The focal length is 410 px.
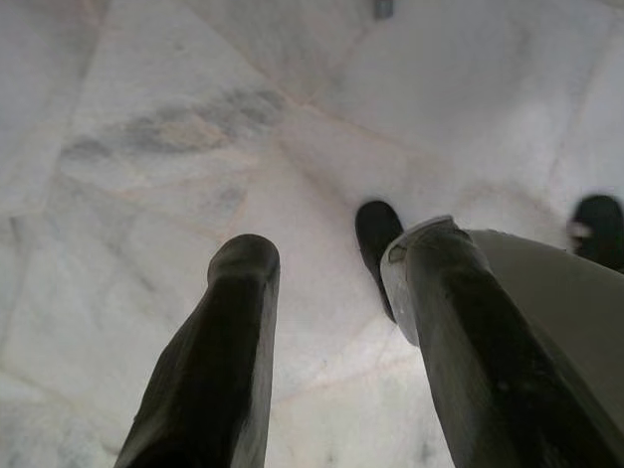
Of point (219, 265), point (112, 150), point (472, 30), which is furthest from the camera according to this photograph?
point (112, 150)

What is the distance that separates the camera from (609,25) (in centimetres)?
55.3

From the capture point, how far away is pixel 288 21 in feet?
1.926

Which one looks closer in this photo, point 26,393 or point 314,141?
point 314,141

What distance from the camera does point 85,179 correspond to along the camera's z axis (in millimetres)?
651

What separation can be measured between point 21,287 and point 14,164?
0.206 metres

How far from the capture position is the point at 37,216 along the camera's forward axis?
26.31 inches

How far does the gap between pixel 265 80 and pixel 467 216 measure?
1.179 feet

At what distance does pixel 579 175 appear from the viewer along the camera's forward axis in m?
0.576

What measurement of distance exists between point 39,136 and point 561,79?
799 mm

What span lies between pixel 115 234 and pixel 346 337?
0.404 meters

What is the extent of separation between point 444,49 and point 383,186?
0.211m

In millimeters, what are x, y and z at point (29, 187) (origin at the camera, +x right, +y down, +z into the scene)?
(-464, -77, 665)

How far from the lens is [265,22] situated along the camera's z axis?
591 mm

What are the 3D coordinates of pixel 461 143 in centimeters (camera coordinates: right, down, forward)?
(21.6, -13.1, 58.4)

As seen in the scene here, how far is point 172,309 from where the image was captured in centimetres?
65.6

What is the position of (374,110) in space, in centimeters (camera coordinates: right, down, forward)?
(9.1, -18.0, 58.9)

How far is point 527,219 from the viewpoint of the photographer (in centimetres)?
58.7

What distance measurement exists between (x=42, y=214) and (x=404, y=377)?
0.641 meters

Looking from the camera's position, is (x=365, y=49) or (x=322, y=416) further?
(x=322, y=416)

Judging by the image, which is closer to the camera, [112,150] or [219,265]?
[219,265]

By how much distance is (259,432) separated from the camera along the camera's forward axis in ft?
0.228

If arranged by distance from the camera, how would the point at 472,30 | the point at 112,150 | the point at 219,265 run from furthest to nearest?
the point at 112,150 > the point at 472,30 > the point at 219,265
